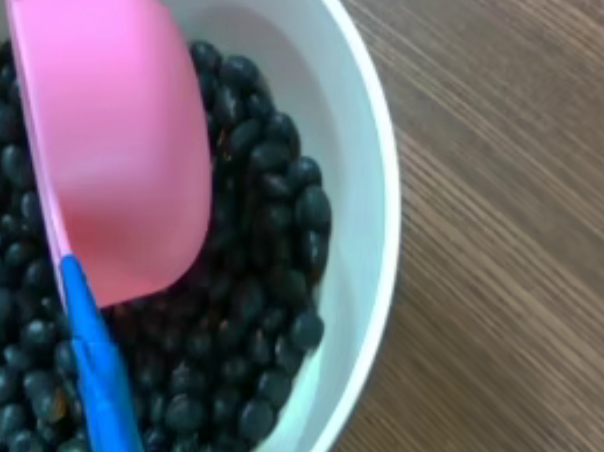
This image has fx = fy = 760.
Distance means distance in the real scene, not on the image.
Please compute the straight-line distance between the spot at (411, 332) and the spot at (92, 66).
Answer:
13.0 centimetres
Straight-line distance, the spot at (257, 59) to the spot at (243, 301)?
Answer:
5.8 centimetres
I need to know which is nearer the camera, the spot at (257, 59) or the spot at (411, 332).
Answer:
the spot at (257, 59)
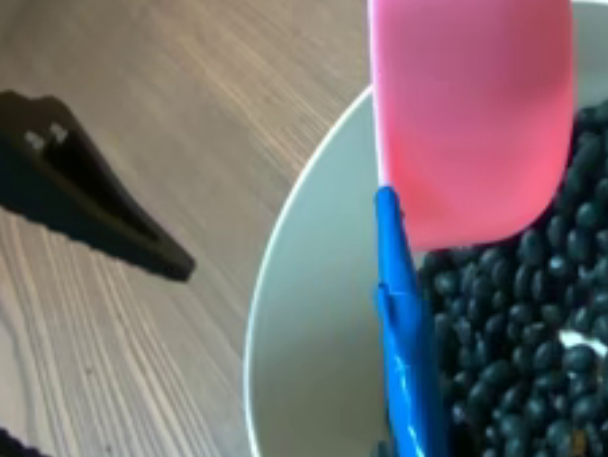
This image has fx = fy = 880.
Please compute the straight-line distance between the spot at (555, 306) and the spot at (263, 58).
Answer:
32.5 centimetres
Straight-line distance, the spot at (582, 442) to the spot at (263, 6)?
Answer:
39.7 centimetres
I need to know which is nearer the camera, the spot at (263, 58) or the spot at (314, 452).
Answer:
the spot at (314, 452)
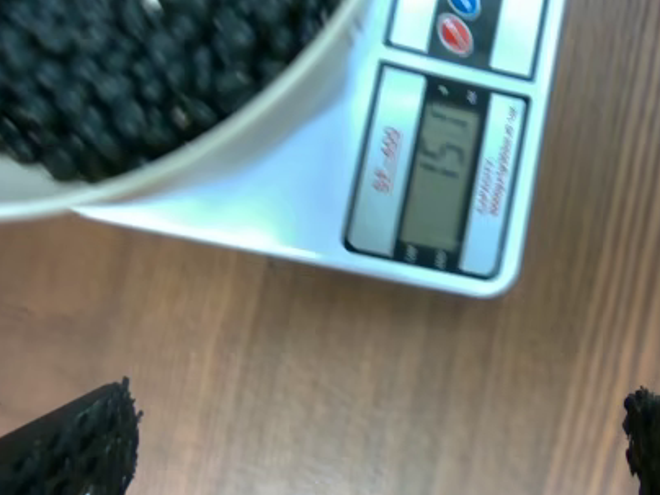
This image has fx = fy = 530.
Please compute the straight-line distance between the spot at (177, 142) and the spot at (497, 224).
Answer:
10.7 centimetres
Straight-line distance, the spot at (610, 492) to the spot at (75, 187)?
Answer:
20.8 centimetres
